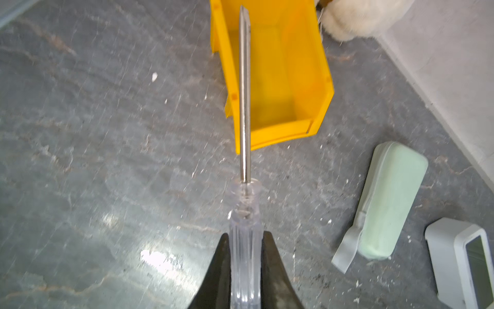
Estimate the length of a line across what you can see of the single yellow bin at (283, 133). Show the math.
Actual size ≈ 12.0 cm
Edge pixels: (224, 77), (325, 55)
Size in the image = √((325 − 224)² + (77 − 55)²) = 103 px
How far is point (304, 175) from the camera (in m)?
0.271
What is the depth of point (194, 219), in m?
0.236
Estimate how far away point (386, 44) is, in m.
0.320
